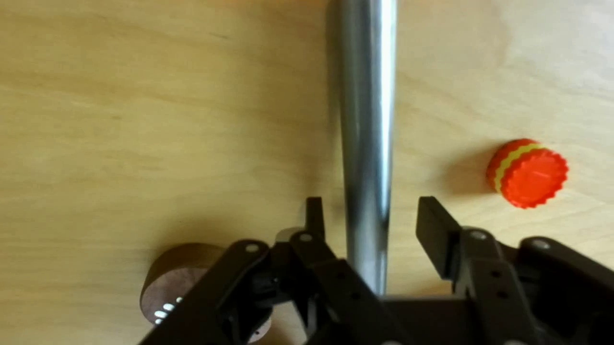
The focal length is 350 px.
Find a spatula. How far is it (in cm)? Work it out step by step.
Position in the image: (369, 144)
Endpoints: (342, 148), (391, 148)
Size in the image = 391 - 342 = 49 px
True size: about 2.0 cm
Depth = focal length * true size / size in the image = 350 * 2.0 / 49 = 14.3 cm
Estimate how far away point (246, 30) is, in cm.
13.7
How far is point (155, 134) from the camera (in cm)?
15.1
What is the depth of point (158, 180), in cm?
16.2
